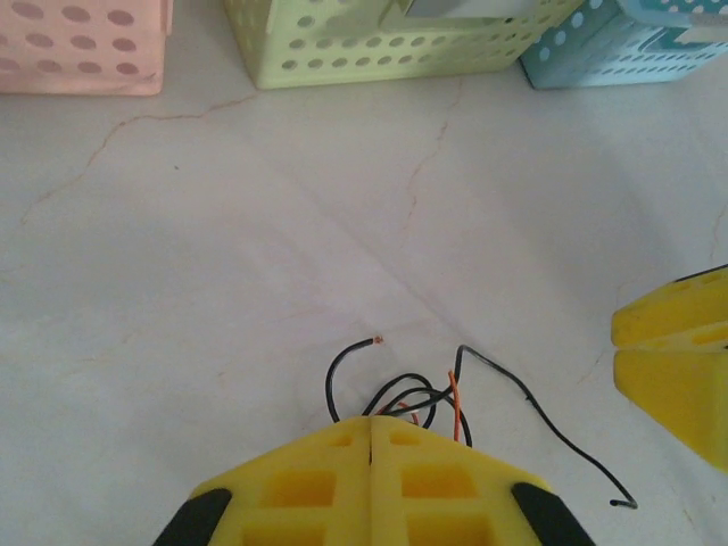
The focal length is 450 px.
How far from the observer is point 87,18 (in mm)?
162

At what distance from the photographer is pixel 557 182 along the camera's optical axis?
31.7cm

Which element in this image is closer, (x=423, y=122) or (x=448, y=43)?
(x=448, y=43)

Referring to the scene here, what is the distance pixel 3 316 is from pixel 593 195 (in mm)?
354

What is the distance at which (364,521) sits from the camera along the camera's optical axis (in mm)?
58

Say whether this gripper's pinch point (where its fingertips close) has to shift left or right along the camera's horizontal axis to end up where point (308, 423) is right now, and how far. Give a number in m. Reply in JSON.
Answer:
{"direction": "left", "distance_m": 0.027}

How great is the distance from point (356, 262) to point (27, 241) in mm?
146

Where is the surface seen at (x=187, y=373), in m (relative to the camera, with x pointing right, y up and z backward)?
(-0.077, -0.044, -0.192)

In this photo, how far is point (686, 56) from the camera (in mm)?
350

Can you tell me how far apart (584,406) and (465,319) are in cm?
9.4

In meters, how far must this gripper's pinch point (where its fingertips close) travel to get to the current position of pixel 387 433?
0.013

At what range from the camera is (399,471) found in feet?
0.229

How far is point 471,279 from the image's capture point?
0.264 metres

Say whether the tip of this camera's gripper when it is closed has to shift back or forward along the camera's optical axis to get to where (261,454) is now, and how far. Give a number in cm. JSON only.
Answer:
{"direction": "forward", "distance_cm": 10.0}

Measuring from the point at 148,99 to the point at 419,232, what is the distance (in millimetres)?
158

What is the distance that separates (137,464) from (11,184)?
12.9 centimetres

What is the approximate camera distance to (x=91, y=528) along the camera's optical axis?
0.542ft

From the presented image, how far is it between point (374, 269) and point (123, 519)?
15.5 centimetres

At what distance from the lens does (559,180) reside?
1.043 ft

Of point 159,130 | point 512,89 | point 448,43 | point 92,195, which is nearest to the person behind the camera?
point 92,195

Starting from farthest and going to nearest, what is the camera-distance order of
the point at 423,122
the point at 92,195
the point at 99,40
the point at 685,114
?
the point at 685,114, the point at 423,122, the point at 92,195, the point at 99,40

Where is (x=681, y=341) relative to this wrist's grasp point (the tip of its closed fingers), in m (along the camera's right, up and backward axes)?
(0.093, 0.014, -0.039)

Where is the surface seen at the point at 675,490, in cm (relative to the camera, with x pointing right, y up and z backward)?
(19.3, -13.6, -27.6)

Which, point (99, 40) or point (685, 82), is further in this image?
point (685, 82)

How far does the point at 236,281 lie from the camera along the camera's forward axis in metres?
0.212

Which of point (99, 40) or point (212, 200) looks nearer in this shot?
point (99, 40)

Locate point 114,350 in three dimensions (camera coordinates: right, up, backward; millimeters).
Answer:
(-104, -33, -185)
